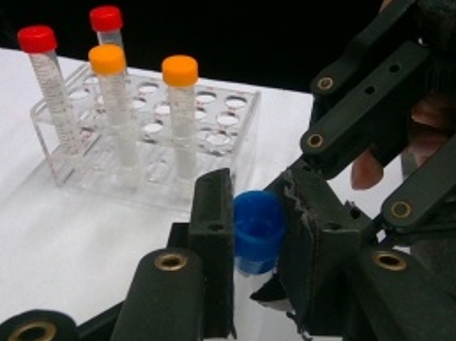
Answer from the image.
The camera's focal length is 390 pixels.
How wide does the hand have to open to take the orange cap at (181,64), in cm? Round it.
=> 2 centimeters
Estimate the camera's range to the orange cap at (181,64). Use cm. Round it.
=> 23 centimeters
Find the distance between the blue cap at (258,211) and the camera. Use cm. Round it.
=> 9 centimeters
